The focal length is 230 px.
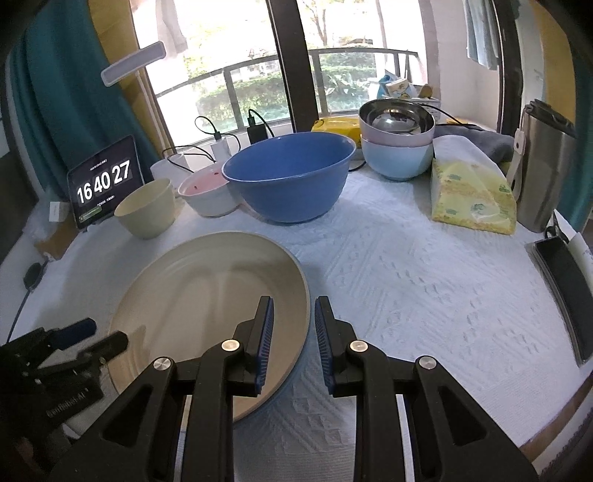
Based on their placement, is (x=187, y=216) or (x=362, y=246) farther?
(x=187, y=216)

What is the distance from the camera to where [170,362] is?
65 millimetres

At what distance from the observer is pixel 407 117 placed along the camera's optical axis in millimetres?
285

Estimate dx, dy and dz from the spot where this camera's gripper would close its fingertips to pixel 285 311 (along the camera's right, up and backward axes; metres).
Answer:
(-0.007, -0.017, -0.042)

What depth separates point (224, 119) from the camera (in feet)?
5.768

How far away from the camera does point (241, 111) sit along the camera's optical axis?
1.725m

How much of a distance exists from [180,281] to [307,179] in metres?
0.169

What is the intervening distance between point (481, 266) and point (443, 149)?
0.497 feet

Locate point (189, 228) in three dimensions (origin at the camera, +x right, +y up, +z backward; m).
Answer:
(-0.164, 0.022, -0.333)

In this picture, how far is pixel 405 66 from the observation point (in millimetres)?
1494

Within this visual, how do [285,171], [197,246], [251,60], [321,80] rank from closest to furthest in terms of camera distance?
[197,246], [285,171], [251,60], [321,80]

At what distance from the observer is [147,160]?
465 millimetres

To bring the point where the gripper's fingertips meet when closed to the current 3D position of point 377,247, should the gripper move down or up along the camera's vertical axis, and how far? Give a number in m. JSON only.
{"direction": "up", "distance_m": 0.031}

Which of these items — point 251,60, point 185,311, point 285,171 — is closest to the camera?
point 185,311

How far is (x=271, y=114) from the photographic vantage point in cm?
178.1

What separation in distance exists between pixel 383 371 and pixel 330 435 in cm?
9.8

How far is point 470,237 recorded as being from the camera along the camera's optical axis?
0.206 m

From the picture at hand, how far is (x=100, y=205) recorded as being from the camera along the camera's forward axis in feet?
1.377

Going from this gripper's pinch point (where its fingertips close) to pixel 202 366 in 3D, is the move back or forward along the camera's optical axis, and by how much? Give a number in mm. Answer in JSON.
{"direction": "back", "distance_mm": 64}

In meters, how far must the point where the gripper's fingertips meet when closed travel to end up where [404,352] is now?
0.095

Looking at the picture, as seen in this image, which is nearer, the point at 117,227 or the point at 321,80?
the point at 117,227

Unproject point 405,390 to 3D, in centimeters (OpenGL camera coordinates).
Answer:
(4.0, -5.3, -6.2)

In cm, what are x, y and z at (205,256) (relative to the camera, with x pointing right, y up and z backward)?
(-9.6, -1.6, -23.5)

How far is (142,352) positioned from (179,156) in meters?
0.433

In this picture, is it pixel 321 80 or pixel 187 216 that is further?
pixel 321 80

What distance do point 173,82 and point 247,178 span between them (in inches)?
77.82

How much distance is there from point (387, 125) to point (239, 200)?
25.8 centimetres
